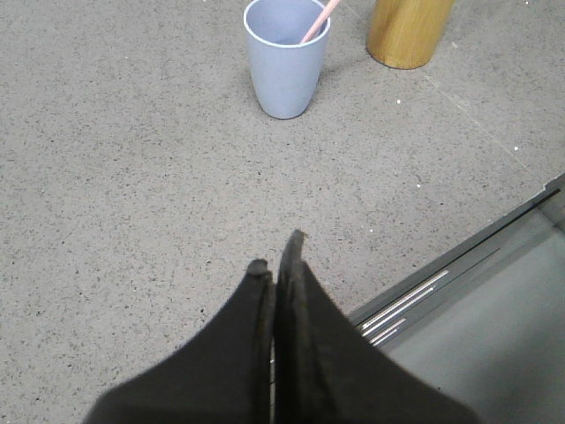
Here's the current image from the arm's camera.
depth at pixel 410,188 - 41.8 centimetres
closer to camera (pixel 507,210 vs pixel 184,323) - Pixel 184,323
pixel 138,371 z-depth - 32.4 centimetres
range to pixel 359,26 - 55.1 centimetres
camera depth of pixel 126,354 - 33.1 centimetres
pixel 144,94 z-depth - 47.9 centimetres
